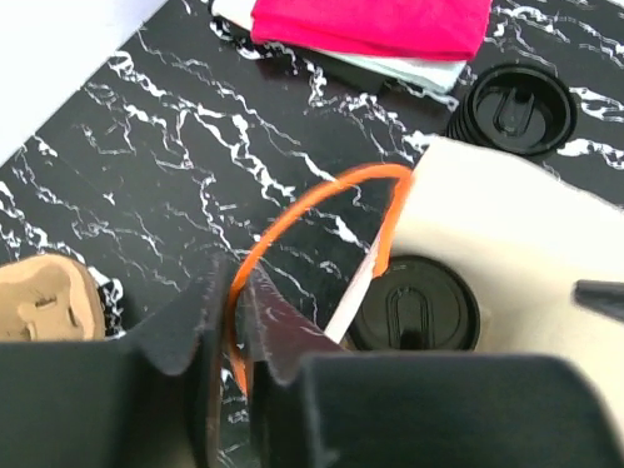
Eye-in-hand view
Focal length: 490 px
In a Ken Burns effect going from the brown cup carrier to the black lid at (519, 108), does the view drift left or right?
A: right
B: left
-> A
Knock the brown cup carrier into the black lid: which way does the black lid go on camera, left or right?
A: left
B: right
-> B
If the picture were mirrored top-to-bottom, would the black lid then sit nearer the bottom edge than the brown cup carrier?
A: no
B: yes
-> B
